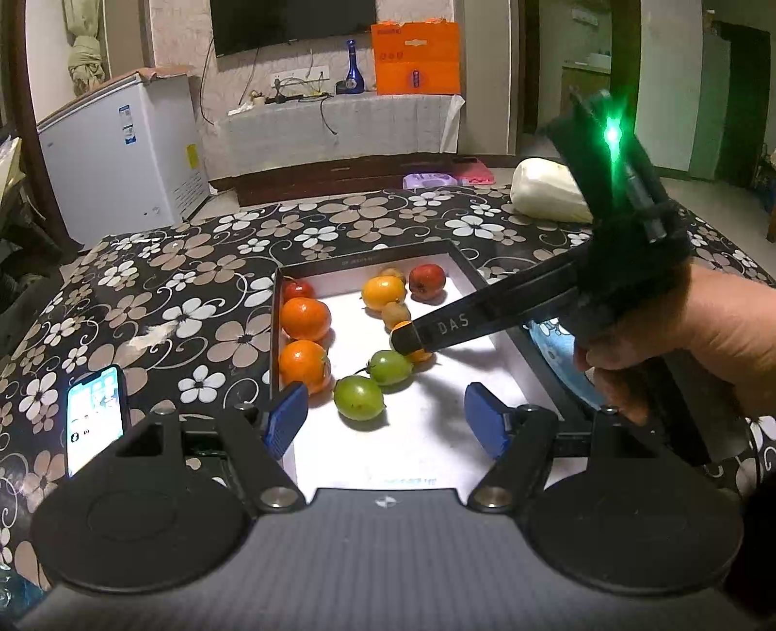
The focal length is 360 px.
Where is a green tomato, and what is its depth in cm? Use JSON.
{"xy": [357, 395], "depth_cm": 22.9}
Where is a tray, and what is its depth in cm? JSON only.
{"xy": [421, 443], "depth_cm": 22.3}
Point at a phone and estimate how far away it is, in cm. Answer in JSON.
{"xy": [98, 417], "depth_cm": 22.6}
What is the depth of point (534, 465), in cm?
6.9
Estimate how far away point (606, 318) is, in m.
0.142
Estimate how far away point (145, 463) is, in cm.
6.1
